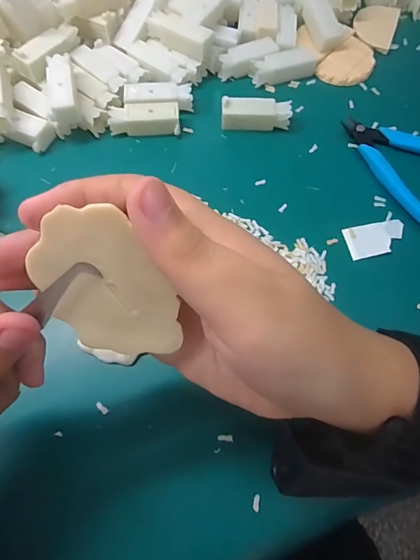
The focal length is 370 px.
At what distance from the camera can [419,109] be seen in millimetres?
355

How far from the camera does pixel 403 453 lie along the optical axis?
15.6 centimetres

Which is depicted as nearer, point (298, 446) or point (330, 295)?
point (298, 446)

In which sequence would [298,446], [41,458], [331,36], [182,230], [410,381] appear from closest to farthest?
[182,230]
[410,381]
[298,446]
[41,458]
[331,36]

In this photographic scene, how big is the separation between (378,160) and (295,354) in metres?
0.27

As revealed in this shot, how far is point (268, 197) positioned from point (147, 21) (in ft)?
0.67

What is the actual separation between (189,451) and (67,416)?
8.2cm

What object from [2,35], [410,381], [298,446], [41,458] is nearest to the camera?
[410,381]

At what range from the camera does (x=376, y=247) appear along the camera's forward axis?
0.961 feet

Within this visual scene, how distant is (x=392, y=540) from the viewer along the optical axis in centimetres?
84.9

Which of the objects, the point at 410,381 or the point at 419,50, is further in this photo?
the point at 419,50

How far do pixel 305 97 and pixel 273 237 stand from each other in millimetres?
160

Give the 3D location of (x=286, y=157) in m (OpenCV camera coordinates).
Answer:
(0.068, -0.109, 0.329)

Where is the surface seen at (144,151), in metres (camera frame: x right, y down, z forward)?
(-0.058, -0.114, 0.331)

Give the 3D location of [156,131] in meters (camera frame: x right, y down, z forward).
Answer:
(-0.047, -0.132, 0.329)

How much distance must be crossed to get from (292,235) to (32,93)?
0.855 ft

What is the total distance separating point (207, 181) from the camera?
1.040 ft

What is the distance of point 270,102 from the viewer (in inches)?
12.83

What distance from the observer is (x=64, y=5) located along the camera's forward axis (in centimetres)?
32.2

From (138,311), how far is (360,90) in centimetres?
34.1

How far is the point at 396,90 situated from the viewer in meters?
0.36

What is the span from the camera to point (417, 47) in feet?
1.28

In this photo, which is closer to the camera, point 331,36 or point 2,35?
point 2,35
